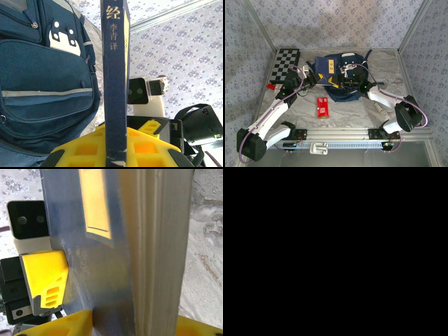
Relative to the camera, the cover at pixel (x=106, y=264) sits at a depth of 6.7 cm.
The depth at the spot at pixel (x=118, y=295) is 6.2 cm.
The spot at pixel (x=102, y=277) sits 7.2 cm from the camera.
